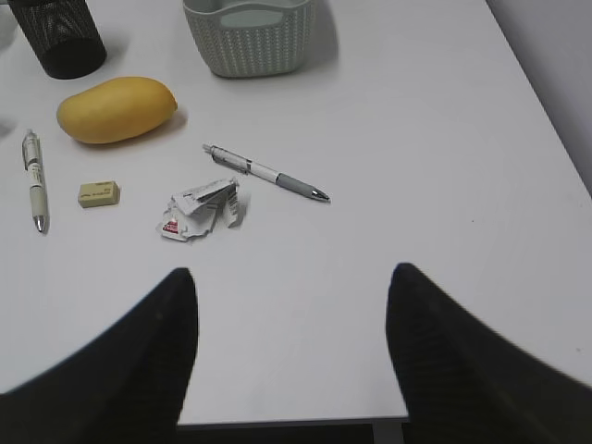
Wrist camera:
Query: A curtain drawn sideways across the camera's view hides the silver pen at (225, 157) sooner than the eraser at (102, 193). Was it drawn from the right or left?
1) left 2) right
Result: 2
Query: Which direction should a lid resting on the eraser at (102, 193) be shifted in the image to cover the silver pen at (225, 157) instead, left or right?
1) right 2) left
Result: 1
